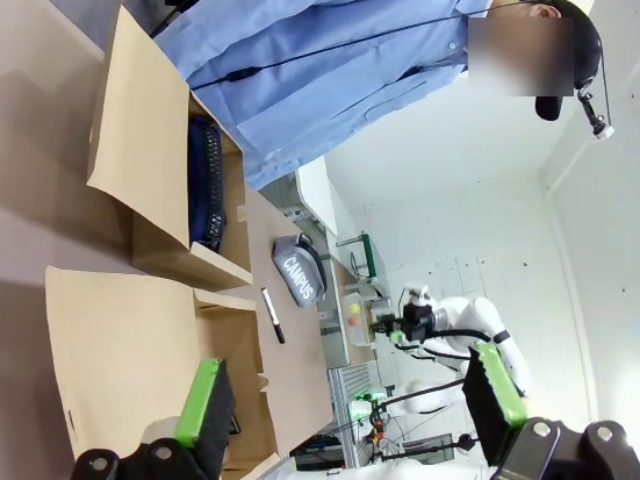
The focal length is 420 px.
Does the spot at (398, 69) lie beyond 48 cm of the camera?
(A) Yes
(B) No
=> A
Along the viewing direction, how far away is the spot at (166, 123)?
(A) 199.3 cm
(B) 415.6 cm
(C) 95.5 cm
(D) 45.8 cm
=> D
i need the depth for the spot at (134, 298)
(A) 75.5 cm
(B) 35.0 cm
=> B
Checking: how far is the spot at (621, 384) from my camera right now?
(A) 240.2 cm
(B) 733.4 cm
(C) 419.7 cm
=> A
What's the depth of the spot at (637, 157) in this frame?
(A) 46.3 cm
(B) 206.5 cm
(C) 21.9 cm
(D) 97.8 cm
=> B
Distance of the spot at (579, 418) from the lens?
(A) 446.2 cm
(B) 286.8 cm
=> B
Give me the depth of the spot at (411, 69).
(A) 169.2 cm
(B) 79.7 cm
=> B
